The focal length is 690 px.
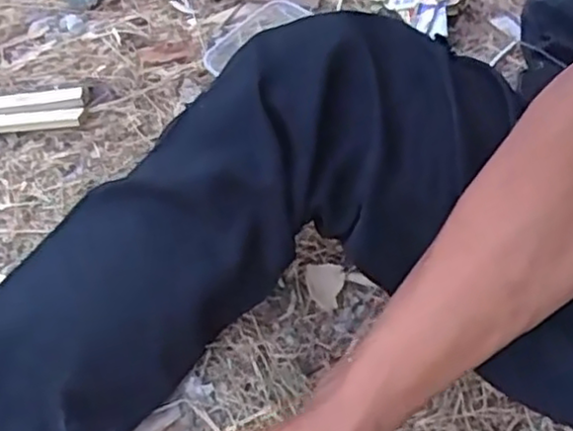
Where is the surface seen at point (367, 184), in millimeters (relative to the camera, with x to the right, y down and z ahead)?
(48, -19, 411)

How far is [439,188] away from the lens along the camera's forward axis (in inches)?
16.05

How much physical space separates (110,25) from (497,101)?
461mm

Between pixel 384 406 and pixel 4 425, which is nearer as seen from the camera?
pixel 384 406

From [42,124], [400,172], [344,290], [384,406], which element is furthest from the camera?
[42,124]

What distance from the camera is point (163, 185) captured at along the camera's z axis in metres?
0.424

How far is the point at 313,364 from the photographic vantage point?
1.618 ft

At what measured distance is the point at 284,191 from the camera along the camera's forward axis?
1.368 feet

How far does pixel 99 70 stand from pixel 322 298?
335 mm

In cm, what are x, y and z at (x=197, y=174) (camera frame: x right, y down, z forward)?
(-5.3, -2.5, 41.7)

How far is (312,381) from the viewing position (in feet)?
1.593

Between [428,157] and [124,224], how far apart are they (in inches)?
7.43

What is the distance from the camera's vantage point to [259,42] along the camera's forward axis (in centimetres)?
45.1

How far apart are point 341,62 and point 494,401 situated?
0.242 meters

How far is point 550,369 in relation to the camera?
421mm

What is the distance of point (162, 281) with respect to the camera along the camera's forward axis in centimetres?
42.6

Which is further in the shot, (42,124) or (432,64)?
(42,124)

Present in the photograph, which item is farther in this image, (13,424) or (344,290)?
(344,290)

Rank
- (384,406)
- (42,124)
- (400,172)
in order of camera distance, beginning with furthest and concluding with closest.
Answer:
(42,124) → (400,172) → (384,406)

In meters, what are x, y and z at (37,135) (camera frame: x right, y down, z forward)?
(-0.230, -0.074, 0.644)

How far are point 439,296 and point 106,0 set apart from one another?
0.560 meters

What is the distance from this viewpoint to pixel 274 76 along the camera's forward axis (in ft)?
1.368

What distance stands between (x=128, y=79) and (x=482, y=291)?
1.440 feet
